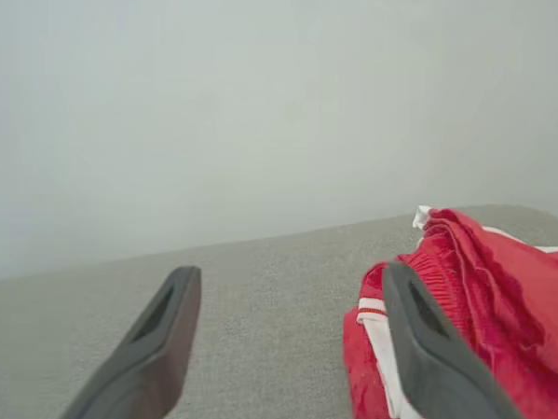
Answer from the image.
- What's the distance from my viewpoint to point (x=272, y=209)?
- Roughly 604mm
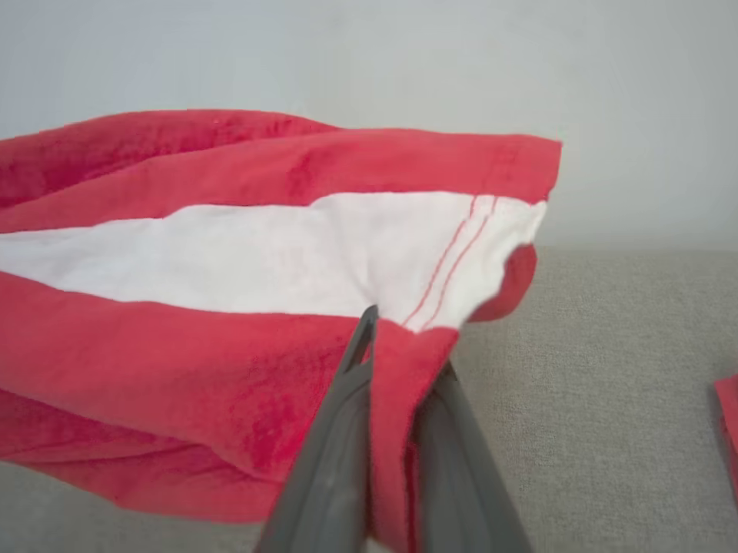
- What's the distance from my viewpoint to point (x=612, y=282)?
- Roughly 299mm
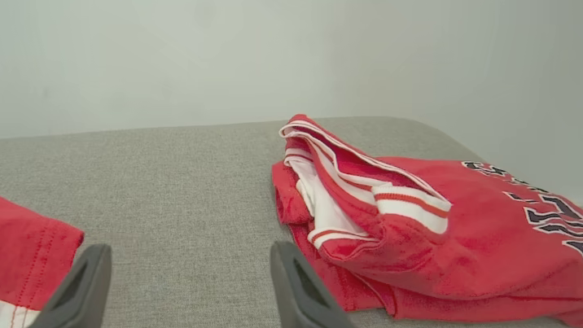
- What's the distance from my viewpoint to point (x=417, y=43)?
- Roughly 681mm
